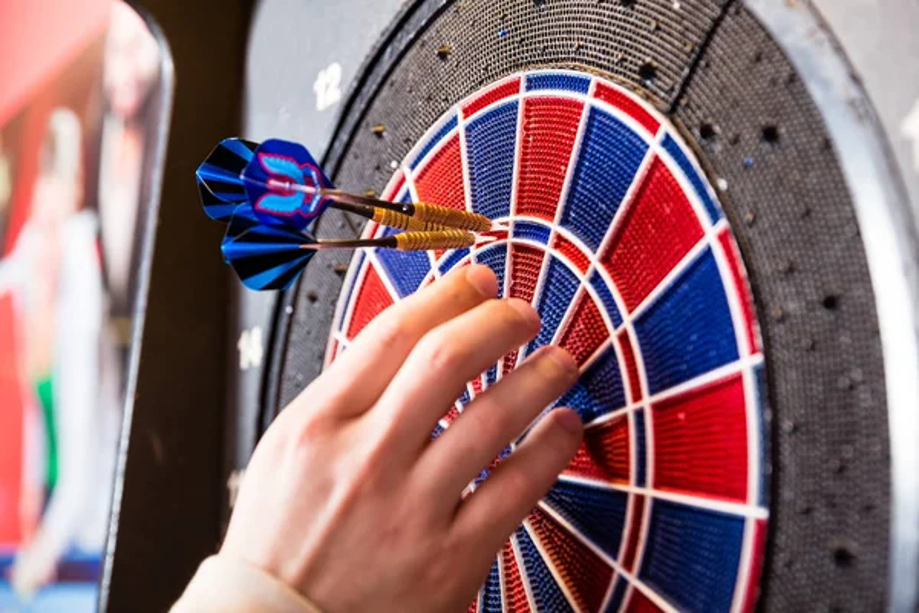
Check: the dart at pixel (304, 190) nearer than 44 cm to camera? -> no
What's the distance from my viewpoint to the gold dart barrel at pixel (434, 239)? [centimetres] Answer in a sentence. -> From the look of it, the gold dart barrel at pixel (434, 239) is 59.1 cm from the camera.
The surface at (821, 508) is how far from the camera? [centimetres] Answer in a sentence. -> Seen from the camera, the surface at (821, 508) lies at a depth of 49.4 cm.
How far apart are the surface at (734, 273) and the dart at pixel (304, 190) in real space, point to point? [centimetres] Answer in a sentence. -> The vector from the surface at (734, 273) to the dart at pixel (304, 190) has a length of 19.2 cm.
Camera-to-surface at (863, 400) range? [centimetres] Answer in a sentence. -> The distance from the camera to the surface at (863, 400) comes out to 48.1 cm.
